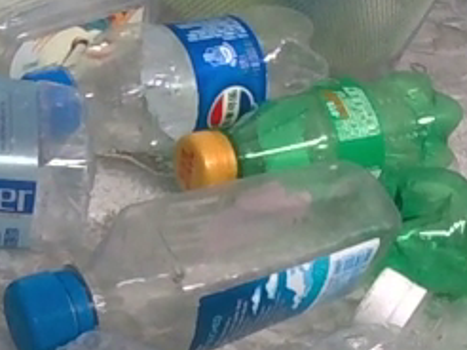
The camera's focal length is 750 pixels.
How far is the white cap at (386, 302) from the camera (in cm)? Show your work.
Physical size ≈ 2.0 cm
Edge pixels: (367, 291), (409, 317)
Apparent size = sqrt((409 - 367)^2 + (317 - 291)^2) = 49 px
Depth = focal length * physical size / apparent size = 750 * 2.0 / 49 = 30.6 cm
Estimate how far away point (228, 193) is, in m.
0.303
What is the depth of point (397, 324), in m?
0.303
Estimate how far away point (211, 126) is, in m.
0.372
